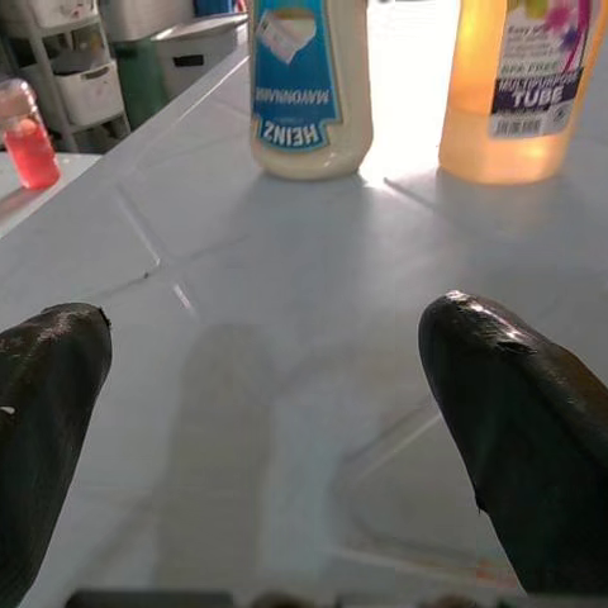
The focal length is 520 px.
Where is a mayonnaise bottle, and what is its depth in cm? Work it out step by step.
Pixel: (312, 89)
Edge pixels: (251, 91), (368, 89)
Size in the image = √((368 - 251)² + (91 - 89)²) = 117 px
True size ≈ 5.3 cm
Distance from the camera = focal length × true size / size in the image = 520 × 5.3 / 117 = 23.6 cm
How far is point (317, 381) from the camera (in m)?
0.15
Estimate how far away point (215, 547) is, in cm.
11.2
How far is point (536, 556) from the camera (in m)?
0.07
